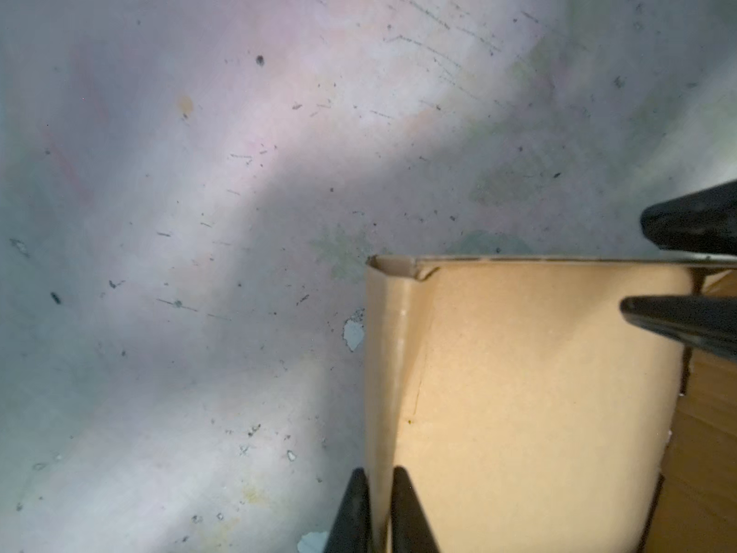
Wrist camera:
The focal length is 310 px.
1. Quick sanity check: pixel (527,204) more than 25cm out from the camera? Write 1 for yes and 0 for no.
0
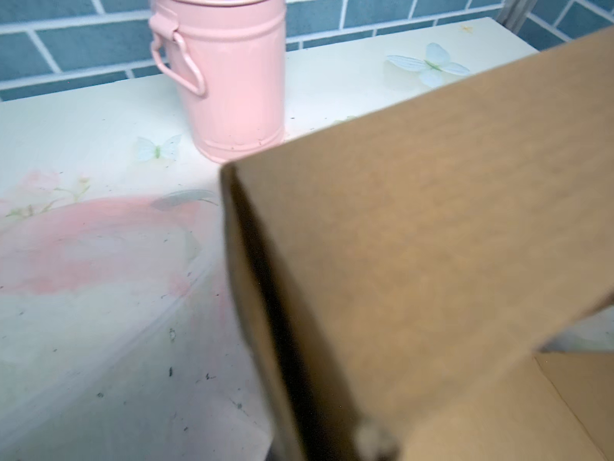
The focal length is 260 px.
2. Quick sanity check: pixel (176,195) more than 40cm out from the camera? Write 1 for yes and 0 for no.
0
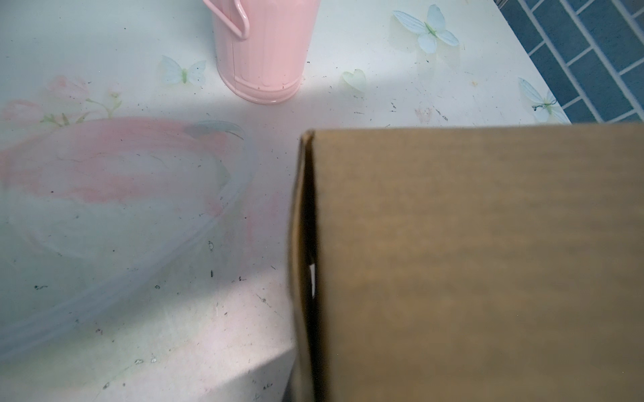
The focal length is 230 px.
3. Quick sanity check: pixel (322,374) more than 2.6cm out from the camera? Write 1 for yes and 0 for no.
1
